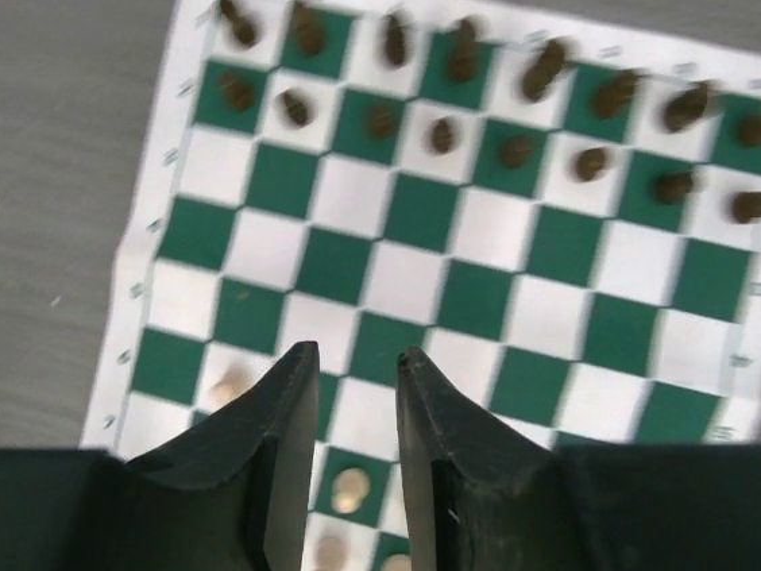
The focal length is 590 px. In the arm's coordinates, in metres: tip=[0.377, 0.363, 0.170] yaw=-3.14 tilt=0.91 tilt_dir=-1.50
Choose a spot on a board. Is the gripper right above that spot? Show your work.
Board: at (588, 298)
Going straight down, the gripper lands at: (382, 331)
Offset right in the image ≈ 0.103 m
Offset up in the image ≈ 0.017 m
Image right, in the arm's axes = (cos(yaw), sin(yaw)) = (cos(-3.14), sin(-3.14)) = (-1.000, -0.002)
Image up, in the arm's axes = (-sin(yaw), cos(yaw)) = (0.002, -1.000)
Move = offset right × image right + offset up × image up = 0.103 × (-1.000, -0.002) + 0.017 × (0.002, -1.000) = (-0.103, -0.017) m
New position = tip + move = (0.377, 0.363) + (-0.103, -0.017) = (0.274, 0.346) m
Length of the move = √((-0.103)² + (-0.017)²) = 0.104 m
Lined up (within 0.02 m)? 0.104 ≥ 0.02, so no
